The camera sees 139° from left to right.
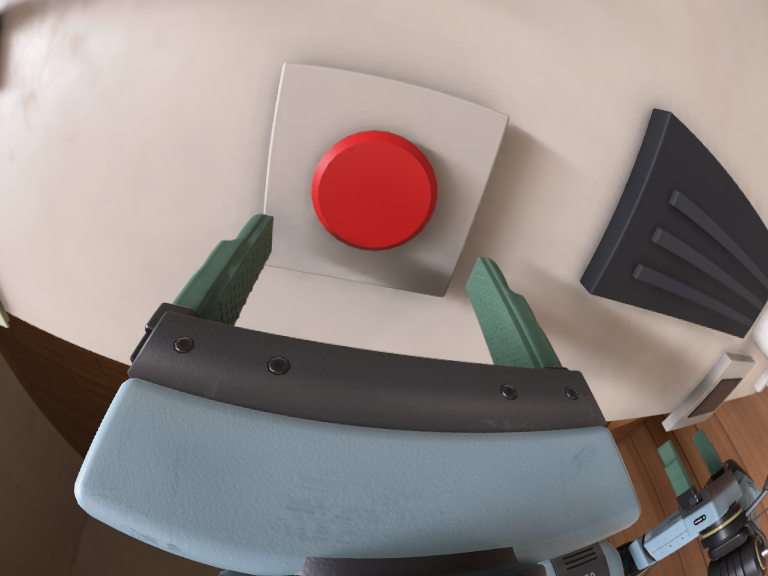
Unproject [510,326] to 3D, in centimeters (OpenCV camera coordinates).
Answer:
(4.8, 1.5, 11.3)

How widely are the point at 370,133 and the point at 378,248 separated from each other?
5.6 centimetres

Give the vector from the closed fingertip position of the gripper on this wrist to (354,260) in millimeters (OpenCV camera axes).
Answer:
(-12, 2, 19)

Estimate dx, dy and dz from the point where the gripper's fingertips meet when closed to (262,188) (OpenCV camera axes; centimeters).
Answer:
(-6.5, -3.9, 1.2)

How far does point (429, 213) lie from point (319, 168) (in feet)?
0.183

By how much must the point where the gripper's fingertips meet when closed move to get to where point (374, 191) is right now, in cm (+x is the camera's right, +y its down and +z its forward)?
(0.0, -2.7, -1.3)

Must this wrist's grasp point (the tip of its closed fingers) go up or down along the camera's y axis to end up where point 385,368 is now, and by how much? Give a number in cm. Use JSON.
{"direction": "down", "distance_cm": 3.4}

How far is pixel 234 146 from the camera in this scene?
0.487 ft

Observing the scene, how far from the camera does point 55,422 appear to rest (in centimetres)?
200.9

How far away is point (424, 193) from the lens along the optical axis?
140mm

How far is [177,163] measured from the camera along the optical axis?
15.0 cm

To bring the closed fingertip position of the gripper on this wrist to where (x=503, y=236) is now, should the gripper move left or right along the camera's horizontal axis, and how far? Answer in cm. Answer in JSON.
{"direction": "right", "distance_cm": 7.8}

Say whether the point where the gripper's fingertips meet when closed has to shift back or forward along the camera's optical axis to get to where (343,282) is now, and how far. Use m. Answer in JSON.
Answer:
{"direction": "forward", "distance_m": 0.048}

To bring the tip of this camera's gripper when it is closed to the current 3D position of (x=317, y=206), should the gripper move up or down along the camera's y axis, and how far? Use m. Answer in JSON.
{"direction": "up", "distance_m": 0.021}

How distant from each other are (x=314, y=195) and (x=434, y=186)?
56mm

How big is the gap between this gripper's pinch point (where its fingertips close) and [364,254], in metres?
0.019

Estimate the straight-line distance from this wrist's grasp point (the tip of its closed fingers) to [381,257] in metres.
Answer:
0.019

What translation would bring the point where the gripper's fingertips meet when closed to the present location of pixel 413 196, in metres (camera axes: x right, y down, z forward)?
(0.018, -0.025, -0.011)

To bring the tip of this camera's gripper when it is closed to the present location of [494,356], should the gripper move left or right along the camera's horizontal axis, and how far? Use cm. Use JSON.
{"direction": "right", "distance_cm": 4.9}

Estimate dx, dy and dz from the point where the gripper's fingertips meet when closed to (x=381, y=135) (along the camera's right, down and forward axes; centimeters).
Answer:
(0.3, -4.9, -2.5)
